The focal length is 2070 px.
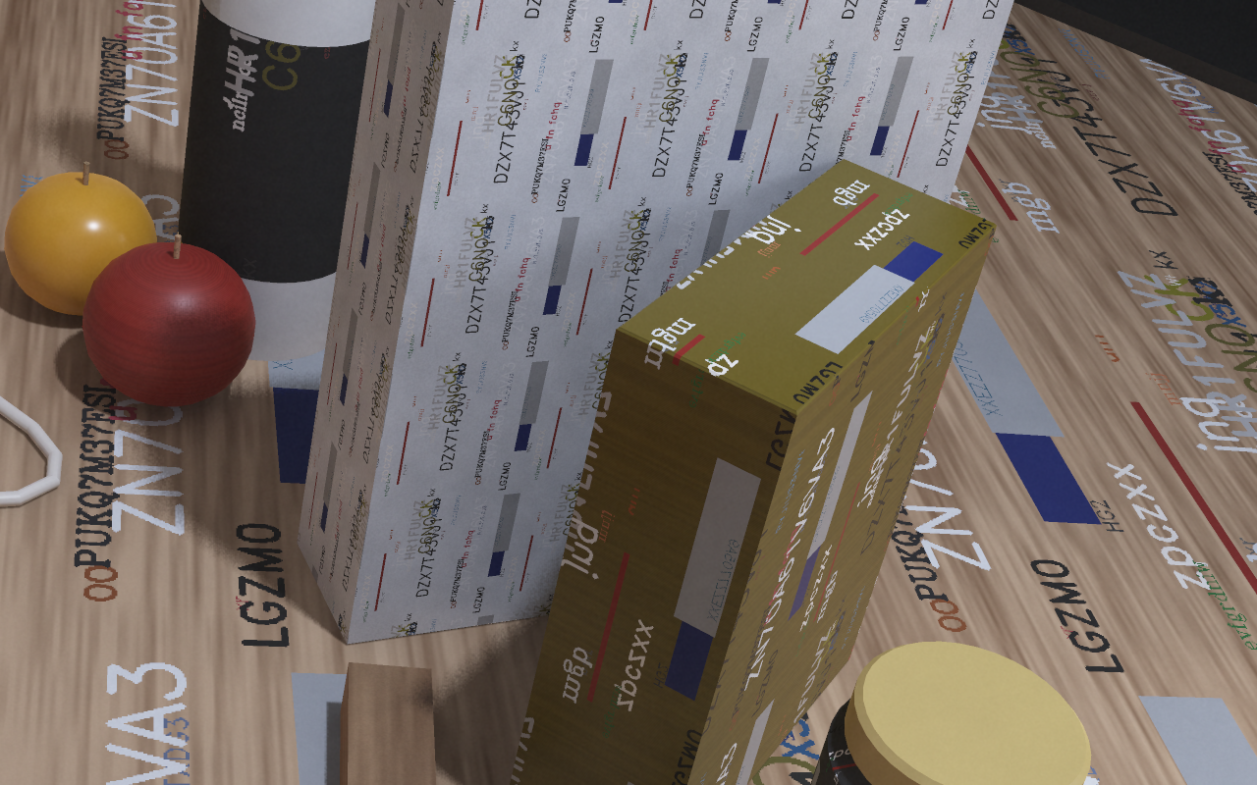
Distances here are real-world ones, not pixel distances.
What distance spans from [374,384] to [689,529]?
0.487 feet

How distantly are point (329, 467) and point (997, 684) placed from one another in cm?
27.5

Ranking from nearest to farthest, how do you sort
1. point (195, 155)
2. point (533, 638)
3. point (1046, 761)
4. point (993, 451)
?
point (1046, 761), point (533, 638), point (195, 155), point (993, 451)

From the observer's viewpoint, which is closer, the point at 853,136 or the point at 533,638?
the point at 853,136

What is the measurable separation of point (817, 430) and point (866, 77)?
0.157m

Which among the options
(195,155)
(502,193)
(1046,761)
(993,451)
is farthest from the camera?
(993,451)

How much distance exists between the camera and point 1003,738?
575 mm

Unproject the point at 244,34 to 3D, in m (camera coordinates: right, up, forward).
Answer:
(-0.152, 0.141, 0.819)

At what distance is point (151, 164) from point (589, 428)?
0.376 meters

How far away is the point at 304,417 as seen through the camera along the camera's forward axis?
87.0 centimetres

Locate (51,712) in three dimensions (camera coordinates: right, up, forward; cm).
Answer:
(-19.4, -10.8, 69.9)

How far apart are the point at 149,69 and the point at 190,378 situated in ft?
1.102

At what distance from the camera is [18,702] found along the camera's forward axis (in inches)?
27.55

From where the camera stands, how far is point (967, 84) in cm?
72.7

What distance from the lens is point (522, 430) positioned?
732 mm

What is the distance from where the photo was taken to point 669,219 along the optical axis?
0.705 meters

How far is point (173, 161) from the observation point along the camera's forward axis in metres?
1.029

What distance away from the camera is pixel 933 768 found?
55.9 centimetres

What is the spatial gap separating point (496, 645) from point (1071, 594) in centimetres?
25.8

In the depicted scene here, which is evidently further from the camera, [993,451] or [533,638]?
[993,451]

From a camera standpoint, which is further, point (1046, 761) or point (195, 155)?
point (195, 155)

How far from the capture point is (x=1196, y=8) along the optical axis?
1486mm

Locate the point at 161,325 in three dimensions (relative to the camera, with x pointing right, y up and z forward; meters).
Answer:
(-0.184, 0.026, 0.817)
